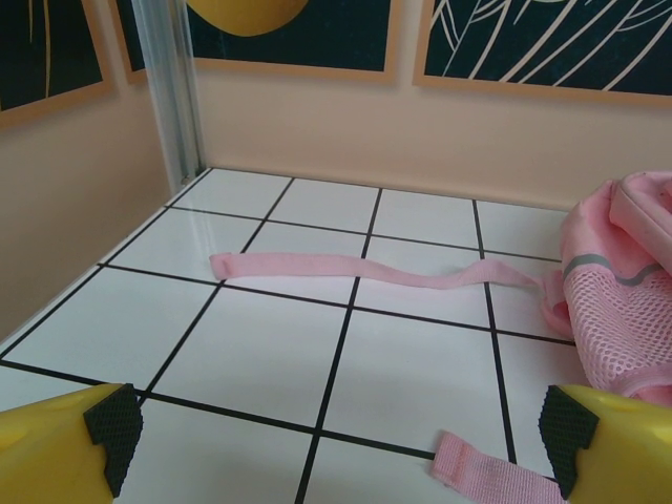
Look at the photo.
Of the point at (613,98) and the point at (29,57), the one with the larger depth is the point at (613,98).
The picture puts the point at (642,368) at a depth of 18 centimetres.
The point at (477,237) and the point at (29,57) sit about 39 centimetres from each other.
